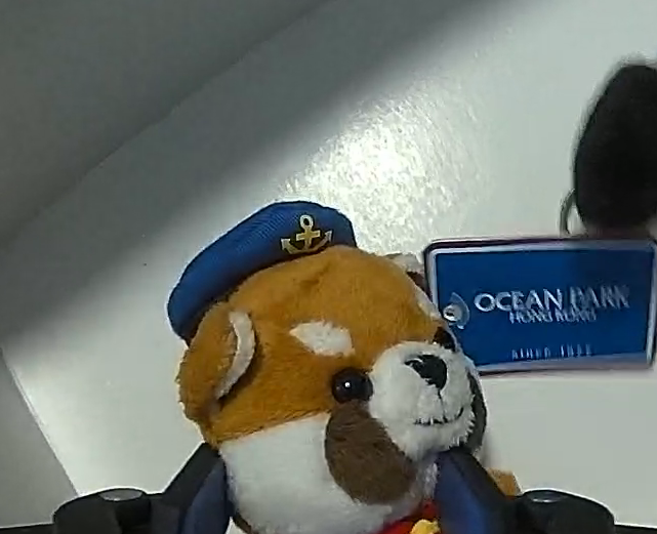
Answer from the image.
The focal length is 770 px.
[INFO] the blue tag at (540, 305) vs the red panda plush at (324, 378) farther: The blue tag.
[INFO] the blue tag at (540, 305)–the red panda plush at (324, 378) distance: 7.0 centimetres.
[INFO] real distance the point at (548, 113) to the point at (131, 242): 11.5 centimetres.
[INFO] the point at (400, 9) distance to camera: 20.2 centimetres.
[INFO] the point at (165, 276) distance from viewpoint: 19.5 centimetres.
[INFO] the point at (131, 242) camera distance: 19.9 centimetres.
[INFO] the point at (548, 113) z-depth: 19.0 centimetres.
